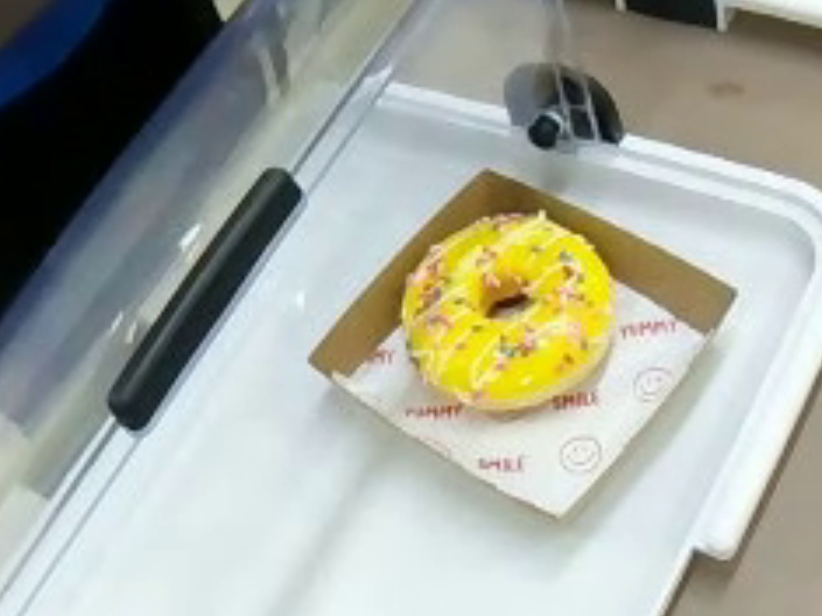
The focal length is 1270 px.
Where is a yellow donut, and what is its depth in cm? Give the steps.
Position in the image: (512, 306)
Edge pixels: (413, 360), (604, 264)
Apparent size = √((604 − 413)² + (360 − 264)²) = 214 px
Actual size ≈ 9.3 cm
Depth = focal length × actual size ÷ apparent size = 1270 × 9.3 ÷ 214 = 55.2 cm
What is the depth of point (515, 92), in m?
0.563
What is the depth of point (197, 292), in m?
0.375
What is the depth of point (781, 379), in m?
0.492
